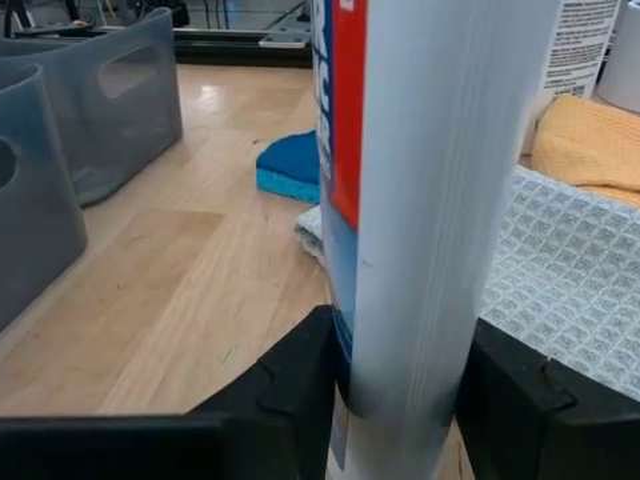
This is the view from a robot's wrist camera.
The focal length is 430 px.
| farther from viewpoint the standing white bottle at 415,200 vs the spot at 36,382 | The spot at 36,382. |
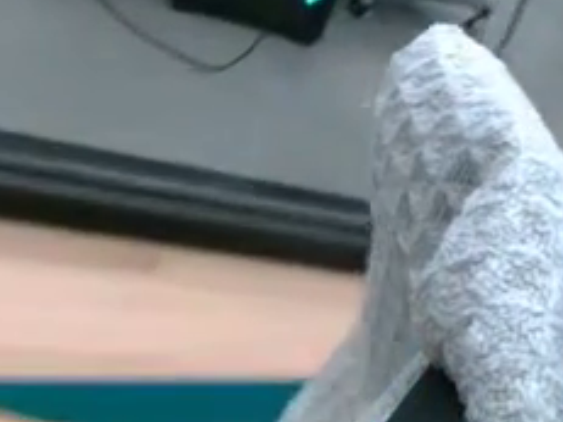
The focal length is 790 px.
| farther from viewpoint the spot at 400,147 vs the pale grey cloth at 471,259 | The spot at 400,147. |
